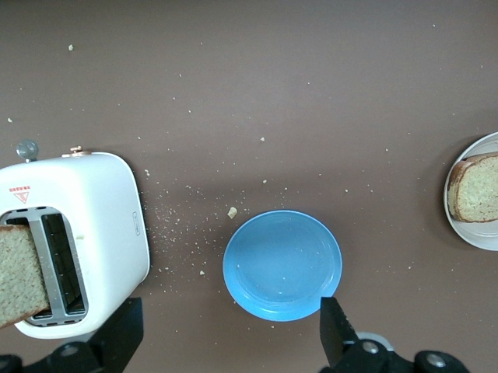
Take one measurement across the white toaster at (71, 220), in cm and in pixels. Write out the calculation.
Actual span ≈ 22.2 cm
Opposite edges: (62, 156), (89, 331)
Span in the image = √((89 − 62)² + (331 − 156)²) = 177 px
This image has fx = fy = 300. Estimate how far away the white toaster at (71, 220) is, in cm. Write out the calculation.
Distance from the camera = focal length × actual span / span in the image = 300 × 22.2 / 177 = 37.6 cm
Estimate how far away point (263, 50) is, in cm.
46.5
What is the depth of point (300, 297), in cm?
53.0
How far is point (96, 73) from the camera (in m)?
0.472
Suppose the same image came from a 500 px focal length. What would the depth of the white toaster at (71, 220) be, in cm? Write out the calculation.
Distance from the camera = focal length × actual span / span in the image = 500 × 22.2 / 177 = 62.7 cm
